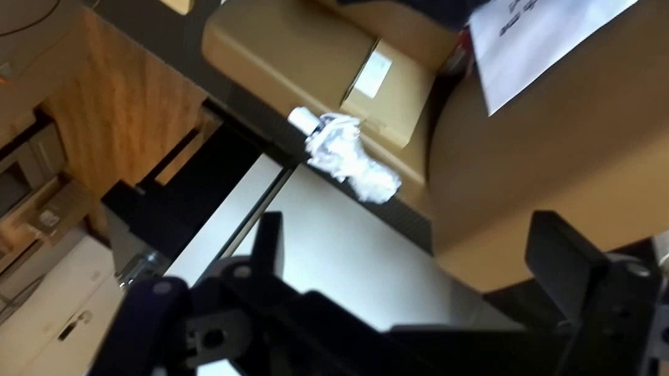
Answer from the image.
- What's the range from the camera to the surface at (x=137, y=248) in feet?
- 6.7 feet
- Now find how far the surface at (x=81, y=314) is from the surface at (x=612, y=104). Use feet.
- 16.2 feet
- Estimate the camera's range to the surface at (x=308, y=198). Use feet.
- 7.8 feet
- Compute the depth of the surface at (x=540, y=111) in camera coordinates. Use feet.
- 2.2 feet
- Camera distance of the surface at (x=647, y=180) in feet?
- 1.7 feet
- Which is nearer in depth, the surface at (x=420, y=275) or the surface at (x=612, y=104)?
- The surface at (x=612, y=104)
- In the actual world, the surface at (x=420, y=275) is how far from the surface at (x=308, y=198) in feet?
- 2.4 feet
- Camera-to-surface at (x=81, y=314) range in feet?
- 14.4 feet
